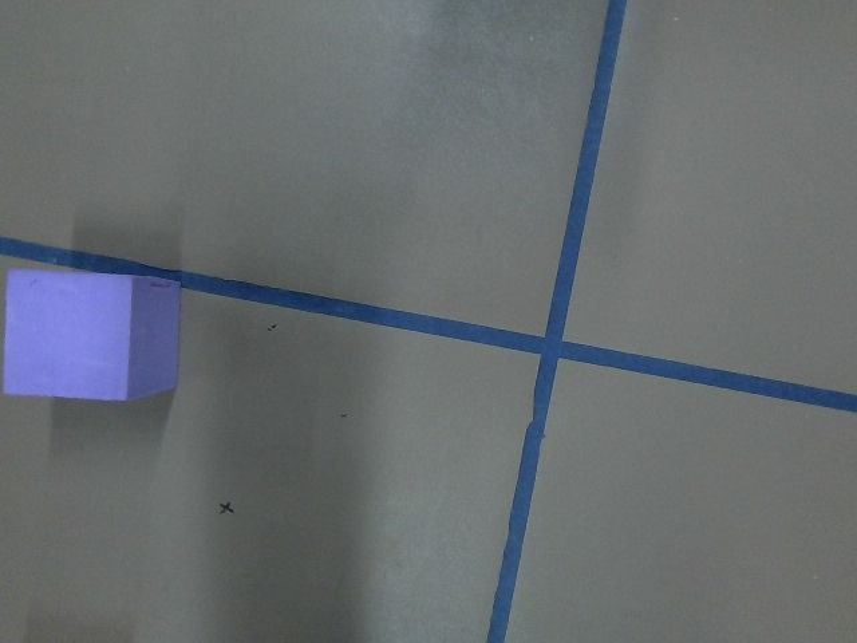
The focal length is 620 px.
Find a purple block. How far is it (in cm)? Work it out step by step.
Location: (90, 335)
Opposite edges: (88, 398), (95, 274)
Span in the image = sqrt((95 - 88)**2 + (398 - 274)**2) = 124 px
True span ~ 5.9 cm
Distance = focal length * true span / span in the image = 620 * 5.9 / 124 = 29.5 cm
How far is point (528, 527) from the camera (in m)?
0.363
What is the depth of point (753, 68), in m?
0.361
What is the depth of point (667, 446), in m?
0.364
